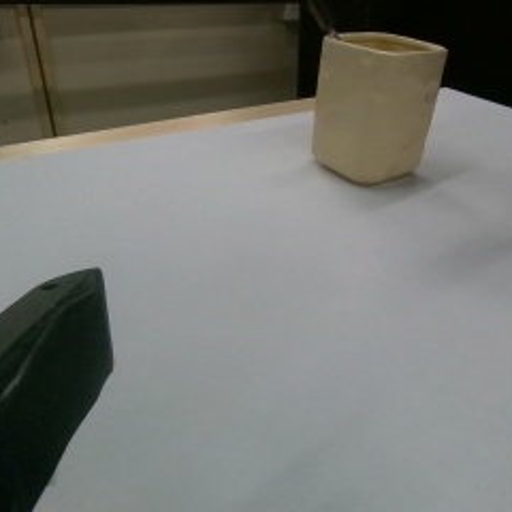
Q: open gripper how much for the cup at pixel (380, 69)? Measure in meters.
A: 0.094 m
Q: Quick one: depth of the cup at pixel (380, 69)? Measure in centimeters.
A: 34.0 cm
